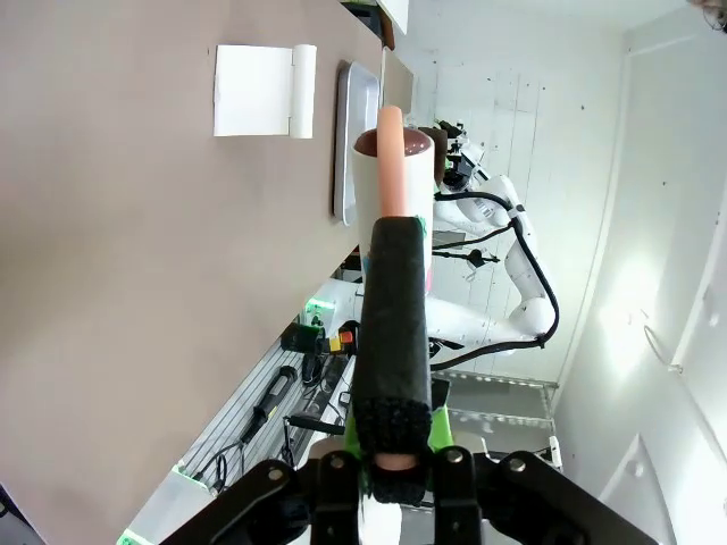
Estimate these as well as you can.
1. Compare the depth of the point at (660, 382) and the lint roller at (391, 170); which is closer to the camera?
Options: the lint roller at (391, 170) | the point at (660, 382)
the lint roller at (391, 170)
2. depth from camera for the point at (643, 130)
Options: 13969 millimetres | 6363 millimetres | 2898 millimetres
2898 millimetres
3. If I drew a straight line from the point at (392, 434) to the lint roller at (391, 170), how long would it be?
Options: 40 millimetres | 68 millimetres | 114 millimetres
114 millimetres
